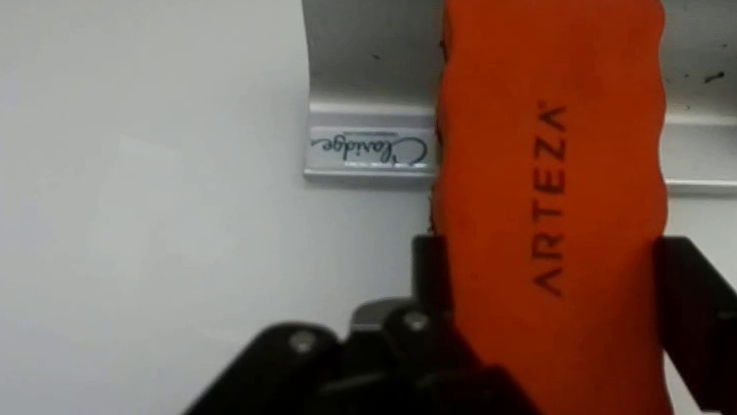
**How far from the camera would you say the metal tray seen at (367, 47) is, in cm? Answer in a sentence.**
From the viewpoint of this photo, the metal tray seen at (367, 47) is 21.6 cm away.

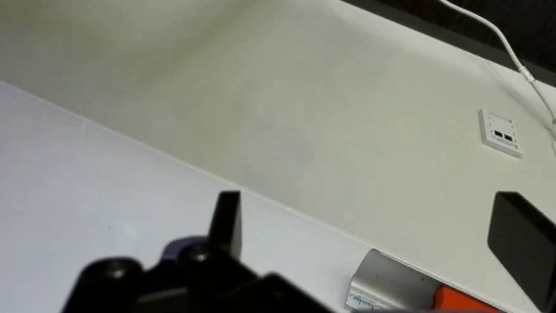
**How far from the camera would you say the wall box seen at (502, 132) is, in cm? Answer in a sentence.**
From the viewpoint of this photo, the wall box seen at (502, 132) is 84.0 cm away.

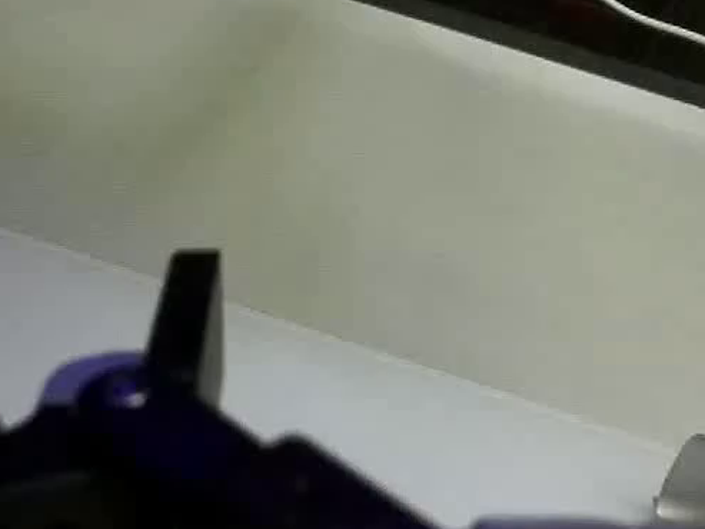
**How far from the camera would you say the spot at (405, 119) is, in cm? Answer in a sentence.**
From the viewpoint of this photo, the spot at (405, 119) is 101.0 cm away.

